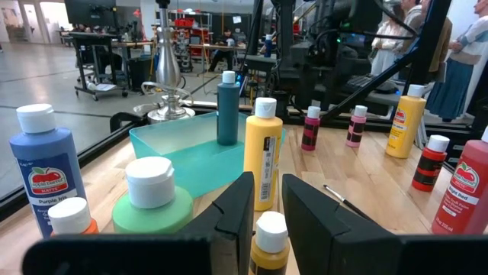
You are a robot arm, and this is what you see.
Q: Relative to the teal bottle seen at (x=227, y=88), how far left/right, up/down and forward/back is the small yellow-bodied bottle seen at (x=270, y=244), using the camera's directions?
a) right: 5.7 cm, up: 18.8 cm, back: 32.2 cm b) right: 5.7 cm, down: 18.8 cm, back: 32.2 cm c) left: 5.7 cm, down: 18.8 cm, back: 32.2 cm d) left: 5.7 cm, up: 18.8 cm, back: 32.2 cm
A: b
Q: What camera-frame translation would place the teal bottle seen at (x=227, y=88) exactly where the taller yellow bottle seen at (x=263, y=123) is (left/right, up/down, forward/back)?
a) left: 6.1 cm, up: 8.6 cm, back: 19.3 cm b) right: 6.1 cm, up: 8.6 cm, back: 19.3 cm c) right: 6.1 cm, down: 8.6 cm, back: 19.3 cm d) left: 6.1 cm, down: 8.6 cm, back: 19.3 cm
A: c
